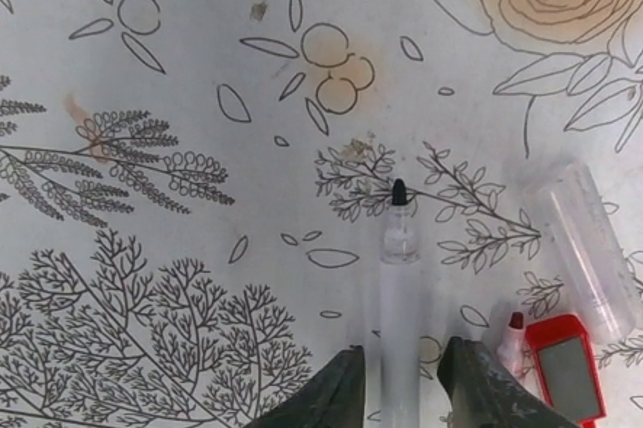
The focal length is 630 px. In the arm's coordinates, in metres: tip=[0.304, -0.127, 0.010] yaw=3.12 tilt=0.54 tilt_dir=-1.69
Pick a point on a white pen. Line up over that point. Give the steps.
White pen: at (402, 298)
Spot straight below the gripper: (407, 352)
Error right in the image ≈ -0.001 m
Error up in the image ≈ 0.014 m
Image right, in the arm's axes = (cos(yaw), sin(yaw)) = (cos(3.12), sin(3.12)) = (-1.000, 0.022)
Image up, in the arm's axes = (-sin(yaw), cos(yaw)) = (-0.022, -1.000)
Move = error right × image right + error up × image up = -0.001 × (-1.000, 0.022) + 0.014 × (-0.022, -1.000) = (0.001, -0.014) m
New position = tip + move = (0.304, -0.127) + (0.001, -0.014) = (0.305, -0.141) m
Distance to move = √(0.001² + (-0.014)²) = 0.014 m
Lined up already (within 0.02 m)? 0.014 < 0.02, so yes
